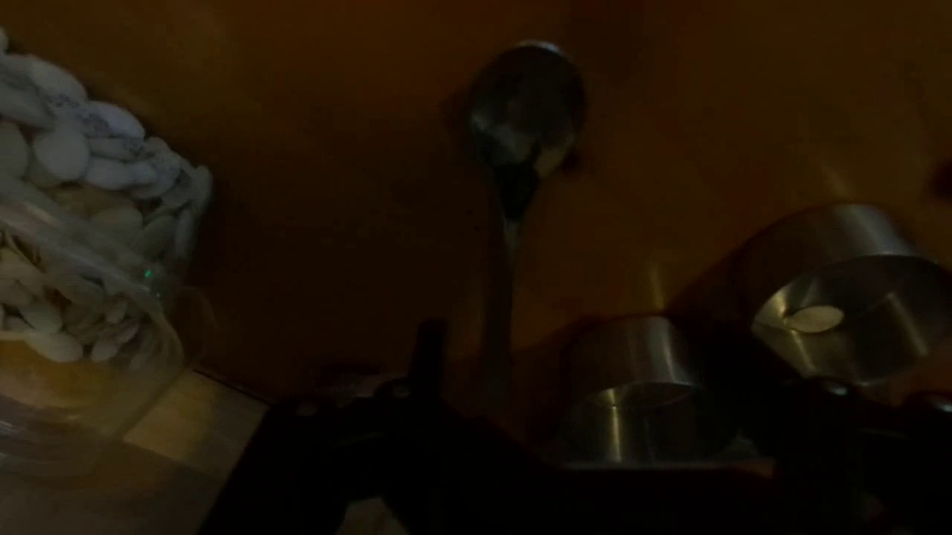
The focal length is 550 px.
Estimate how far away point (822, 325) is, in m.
0.200
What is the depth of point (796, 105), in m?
0.153
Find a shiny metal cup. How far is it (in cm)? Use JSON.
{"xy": [844, 290], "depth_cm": 19.1}
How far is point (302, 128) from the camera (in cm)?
16.9
